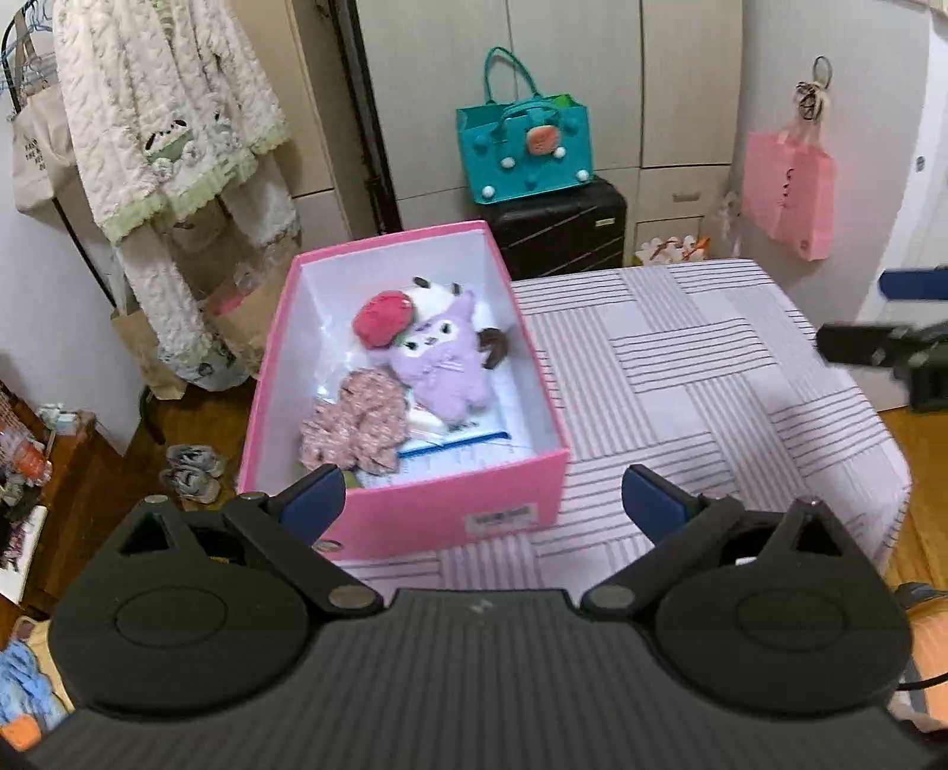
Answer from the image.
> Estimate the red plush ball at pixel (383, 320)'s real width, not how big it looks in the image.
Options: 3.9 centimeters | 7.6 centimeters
3.9 centimeters
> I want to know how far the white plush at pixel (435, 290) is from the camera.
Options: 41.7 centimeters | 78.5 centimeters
41.7 centimeters
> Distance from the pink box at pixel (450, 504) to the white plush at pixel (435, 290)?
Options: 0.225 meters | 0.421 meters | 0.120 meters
0.225 meters
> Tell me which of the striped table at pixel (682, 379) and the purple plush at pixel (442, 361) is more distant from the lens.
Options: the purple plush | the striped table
the striped table
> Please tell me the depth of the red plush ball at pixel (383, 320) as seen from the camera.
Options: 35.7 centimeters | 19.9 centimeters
35.7 centimeters
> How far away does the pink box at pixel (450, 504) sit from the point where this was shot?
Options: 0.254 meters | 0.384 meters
0.254 meters
